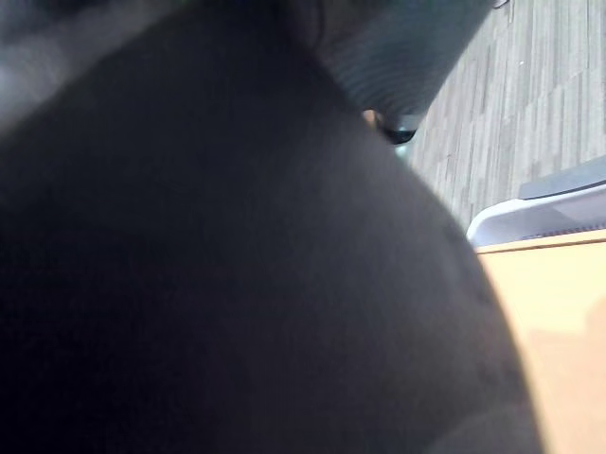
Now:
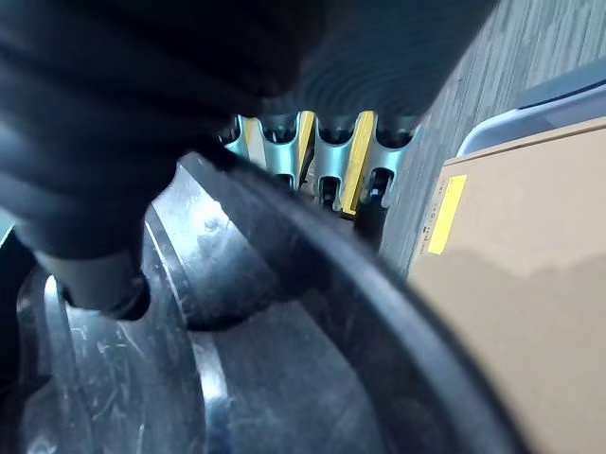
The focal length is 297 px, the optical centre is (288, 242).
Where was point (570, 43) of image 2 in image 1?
[551, 120]
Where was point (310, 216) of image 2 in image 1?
moved
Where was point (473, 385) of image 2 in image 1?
on the gripper
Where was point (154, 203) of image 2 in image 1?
hidden
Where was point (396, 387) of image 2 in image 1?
on the gripper
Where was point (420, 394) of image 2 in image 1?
on the gripper
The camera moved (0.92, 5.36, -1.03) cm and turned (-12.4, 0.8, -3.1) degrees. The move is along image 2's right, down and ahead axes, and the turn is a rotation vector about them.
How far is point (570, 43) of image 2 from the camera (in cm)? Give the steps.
Match in image 1: (551, 120)
Lens distortion: too large to triangulate
Depth by eye ≈ 85.0 cm
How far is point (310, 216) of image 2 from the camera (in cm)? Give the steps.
Match in image 1: it moved, so can't triangulate
Depth by eye ≈ 7.7 cm
